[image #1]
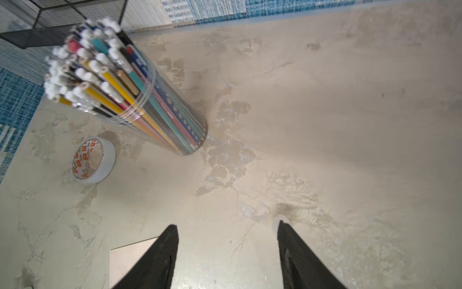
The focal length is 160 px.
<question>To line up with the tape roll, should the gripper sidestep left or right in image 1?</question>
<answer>left</answer>
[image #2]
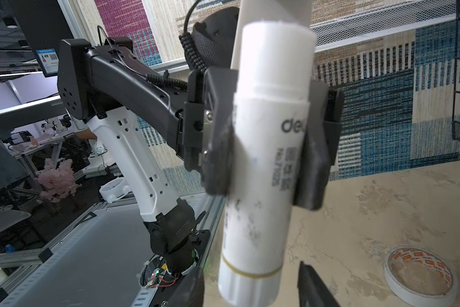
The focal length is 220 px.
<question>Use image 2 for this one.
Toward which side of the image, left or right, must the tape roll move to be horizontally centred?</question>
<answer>left</answer>
